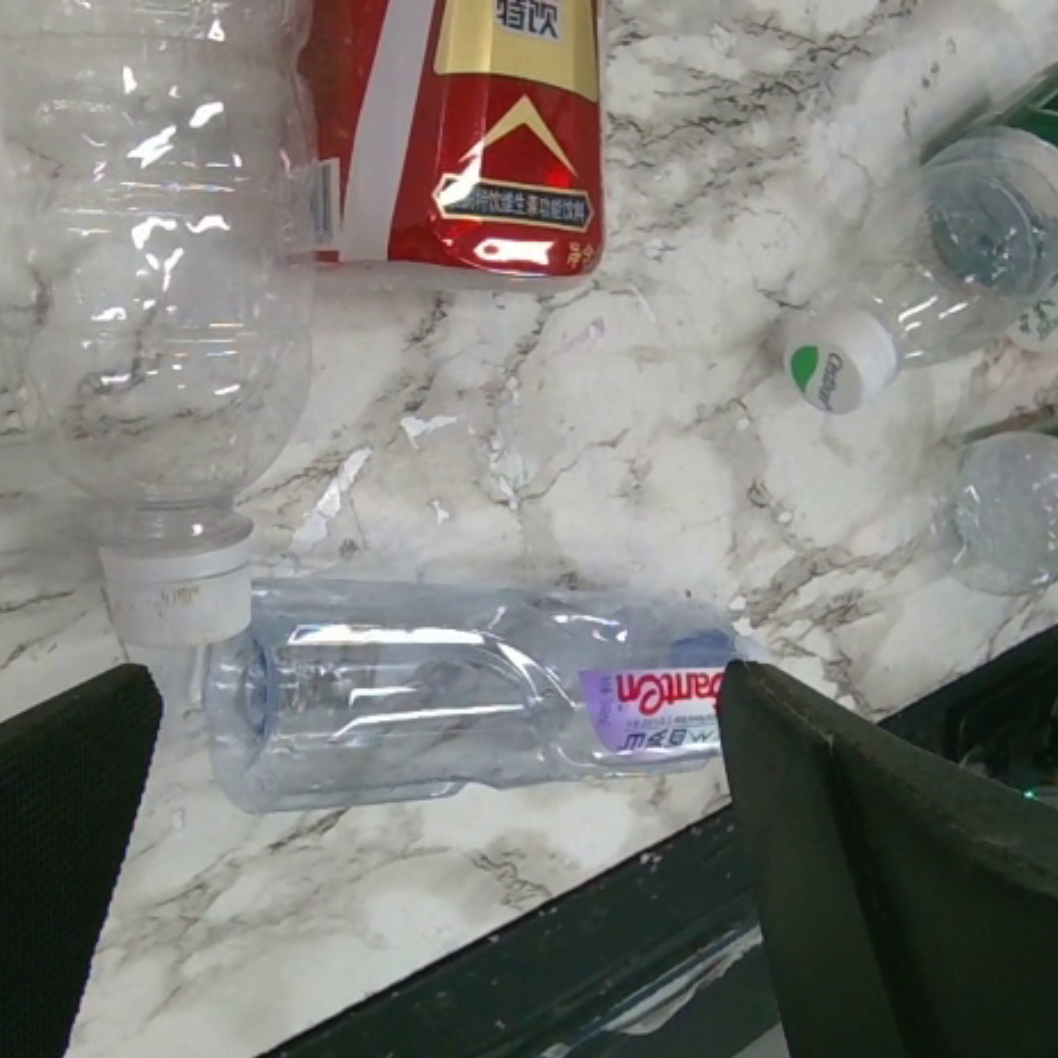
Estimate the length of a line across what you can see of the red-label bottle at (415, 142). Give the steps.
Actual size ≈ 6.0 cm
Opposite edges: (313, 142), (600, 142)
Size in the image = 600 - 313 = 287 px
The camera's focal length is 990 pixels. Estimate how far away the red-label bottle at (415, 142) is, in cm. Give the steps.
Distance from the camera = focal length * actual size / size in the image = 990 * 6.0 / 287 = 20.7 cm
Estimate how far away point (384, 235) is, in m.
0.197
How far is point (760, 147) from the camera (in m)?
0.326
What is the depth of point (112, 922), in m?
0.260
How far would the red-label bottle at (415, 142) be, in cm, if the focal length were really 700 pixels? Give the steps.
Distance from the camera = focal length * actual size / size in the image = 700 * 6.0 / 287 = 14.6 cm
